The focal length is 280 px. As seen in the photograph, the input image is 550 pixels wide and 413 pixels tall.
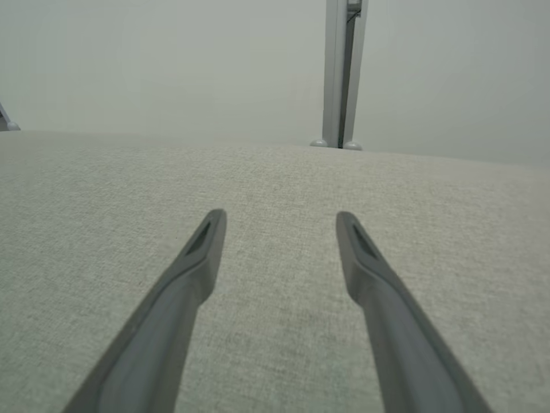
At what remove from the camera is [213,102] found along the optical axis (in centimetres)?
62.4

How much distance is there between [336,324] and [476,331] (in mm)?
66

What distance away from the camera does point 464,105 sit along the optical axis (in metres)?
0.475

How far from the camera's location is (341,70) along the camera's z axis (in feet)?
1.690

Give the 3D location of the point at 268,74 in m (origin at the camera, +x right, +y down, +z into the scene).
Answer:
(-0.013, -0.263, 0.552)

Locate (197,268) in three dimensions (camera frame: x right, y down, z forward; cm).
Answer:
(-2.2, 1.7, 7.9)

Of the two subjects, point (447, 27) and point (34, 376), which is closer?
point (34, 376)

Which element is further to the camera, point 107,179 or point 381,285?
point 107,179

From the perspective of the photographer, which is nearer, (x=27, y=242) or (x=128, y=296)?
(x=128, y=296)

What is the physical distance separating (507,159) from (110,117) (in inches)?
36.07

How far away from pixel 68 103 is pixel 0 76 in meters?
0.233

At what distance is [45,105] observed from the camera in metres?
0.785

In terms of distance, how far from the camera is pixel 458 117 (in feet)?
1.606

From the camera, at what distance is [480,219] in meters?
0.191

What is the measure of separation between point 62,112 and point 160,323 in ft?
3.143

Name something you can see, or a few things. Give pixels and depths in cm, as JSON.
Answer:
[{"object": "grey post", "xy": [336, 74], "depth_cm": 51.9}]

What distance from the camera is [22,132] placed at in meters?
0.442

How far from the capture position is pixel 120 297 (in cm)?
15.5
